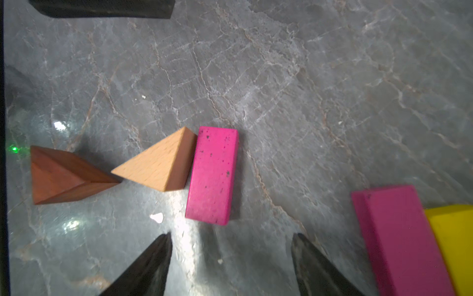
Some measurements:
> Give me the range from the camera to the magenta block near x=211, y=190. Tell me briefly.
About 111 mm from the camera.
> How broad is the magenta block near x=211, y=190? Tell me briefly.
Looks like 29 mm.
